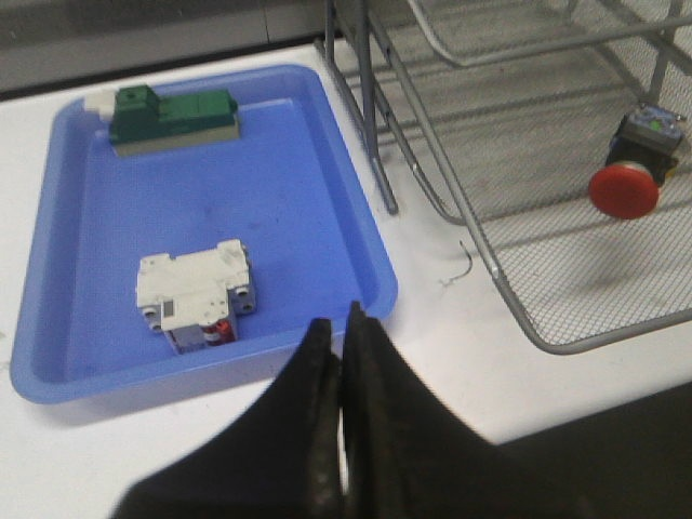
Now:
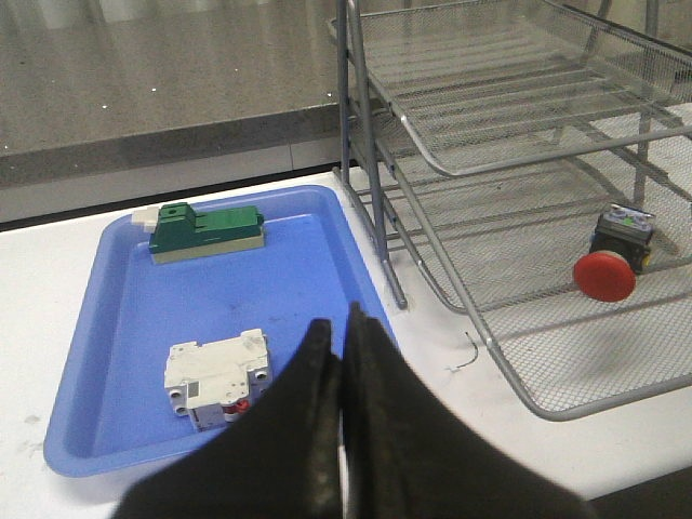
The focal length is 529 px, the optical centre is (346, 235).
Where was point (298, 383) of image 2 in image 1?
on the gripper
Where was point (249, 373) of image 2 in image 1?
[229, 291]
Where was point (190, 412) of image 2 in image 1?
[167, 333]
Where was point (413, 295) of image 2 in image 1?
[405, 199]
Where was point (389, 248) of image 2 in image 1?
[379, 143]
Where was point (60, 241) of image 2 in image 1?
[5, 127]
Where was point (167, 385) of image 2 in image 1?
[139, 304]
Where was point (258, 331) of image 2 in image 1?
[237, 242]
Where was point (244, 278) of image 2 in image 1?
[219, 176]
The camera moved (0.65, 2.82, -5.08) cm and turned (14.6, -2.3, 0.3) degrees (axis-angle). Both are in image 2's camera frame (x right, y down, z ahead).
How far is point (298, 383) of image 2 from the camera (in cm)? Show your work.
Same point in image 1: it moves with the camera, so can't triangulate
Depth ≈ 8.9 cm
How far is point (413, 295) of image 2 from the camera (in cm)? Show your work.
Same point in image 1: (405, 199)
Lens distortion: small
With the camera's turn undone = (405, 199) rotated by (-14.6, 2.3, -0.3) degrees = (428, 335)
Parallax in y = 335 - 295 = 40 px
Pixels from centre = 335 - 235 = 100 px
Depth = (focal length × move down - pixels from centre × move ahead) / parallax = (529 × 2.82 - 100 × (-5.08)) / 40 = (1491.78 - (-508)) / 40 = 1999.78 / 40 = 50.0 cm
